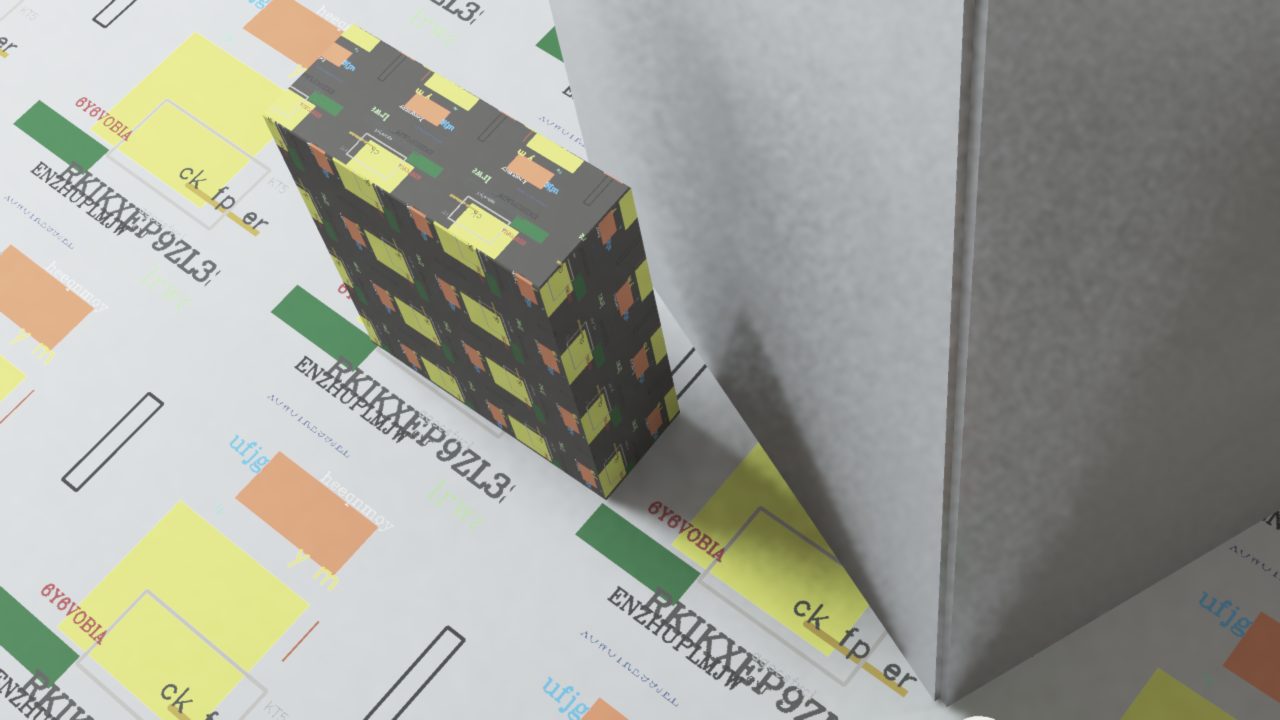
Let me check the distance from the box located at (483, 255) to pixel (186, 420).
A: 0.085m B: 0.309m C: 0.588m D: 0.162m

B

What's the z-distance of the box located at (483, 255) from the camera?
A: 0.850m B: 1.222m C: 1.757m D: 2.526m

A

From the camera's point of view, how much farther is pixel (186, 420) than pixel (1183, 499)?
A: 0.200m B: 0.124m

A

Can you tell if pixel (31, 345) is more than 2.2m away from the camera?
A: Yes B: No

B

Say the depth of pixel (1083, 188).
A: 0.933m B: 0.588m C: 0.370m

B

